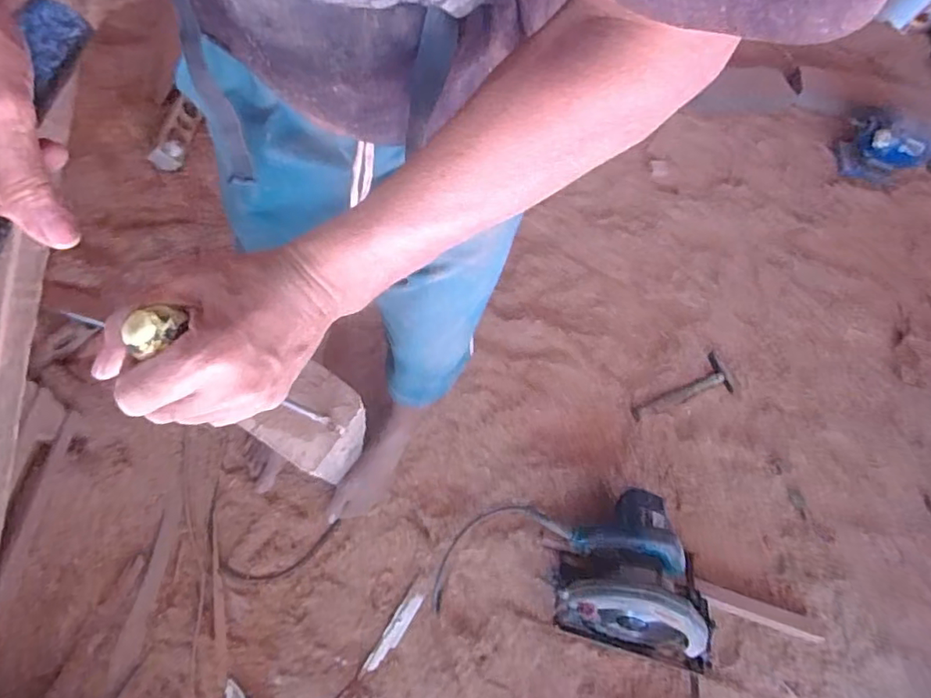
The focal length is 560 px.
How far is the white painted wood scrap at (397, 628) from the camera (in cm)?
87.5
